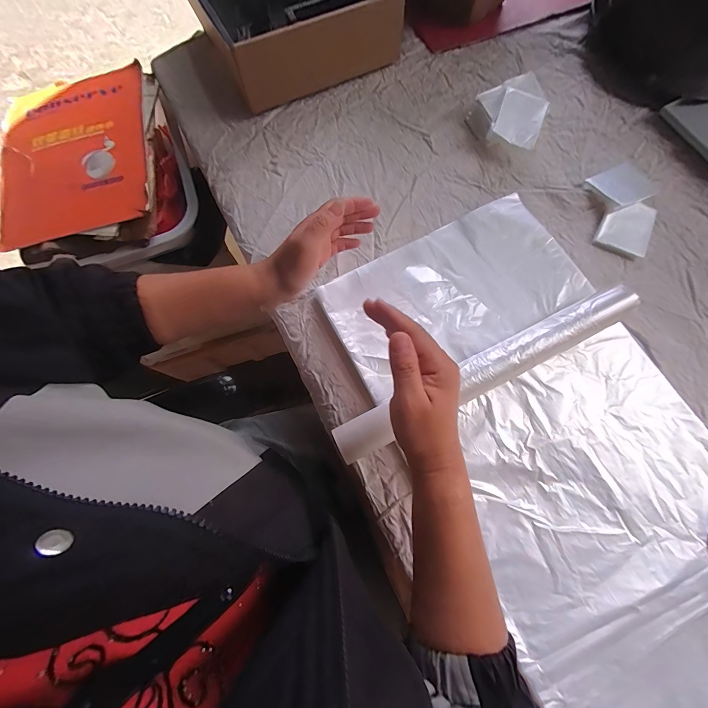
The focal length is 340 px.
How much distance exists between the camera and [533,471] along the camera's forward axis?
0.36 meters

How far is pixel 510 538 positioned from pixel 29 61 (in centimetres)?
212.8

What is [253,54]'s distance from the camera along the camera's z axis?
0.44 metres

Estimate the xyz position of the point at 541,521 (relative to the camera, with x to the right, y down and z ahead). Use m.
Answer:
(0.197, 0.176, 0.349)

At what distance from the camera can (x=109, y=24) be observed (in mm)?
1363

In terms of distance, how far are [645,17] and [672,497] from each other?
0.67 meters

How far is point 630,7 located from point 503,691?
855mm

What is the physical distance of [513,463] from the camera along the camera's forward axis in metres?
0.36

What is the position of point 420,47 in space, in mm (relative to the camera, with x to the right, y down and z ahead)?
(111, -506, 553)

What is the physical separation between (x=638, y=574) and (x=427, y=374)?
1.042 ft

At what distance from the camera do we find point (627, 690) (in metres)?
0.30

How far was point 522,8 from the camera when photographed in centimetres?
61.0

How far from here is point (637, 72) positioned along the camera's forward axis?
1.672 ft

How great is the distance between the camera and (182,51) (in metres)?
0.60

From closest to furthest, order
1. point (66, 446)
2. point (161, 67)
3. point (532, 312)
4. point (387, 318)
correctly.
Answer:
point (66, 446) → point (387, 318) → point (532, 312) → point (161, 67)

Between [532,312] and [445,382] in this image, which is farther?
[532,312]

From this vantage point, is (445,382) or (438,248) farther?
(438,248)

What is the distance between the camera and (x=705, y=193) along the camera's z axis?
46.4cm

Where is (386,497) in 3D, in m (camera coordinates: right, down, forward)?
(0.036, 0.157, 0.368)

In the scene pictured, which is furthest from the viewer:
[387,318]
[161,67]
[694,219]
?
[161,67]

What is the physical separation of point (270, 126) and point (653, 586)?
735 mm

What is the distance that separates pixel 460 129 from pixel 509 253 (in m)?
0.22

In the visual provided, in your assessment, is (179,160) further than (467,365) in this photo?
Yes
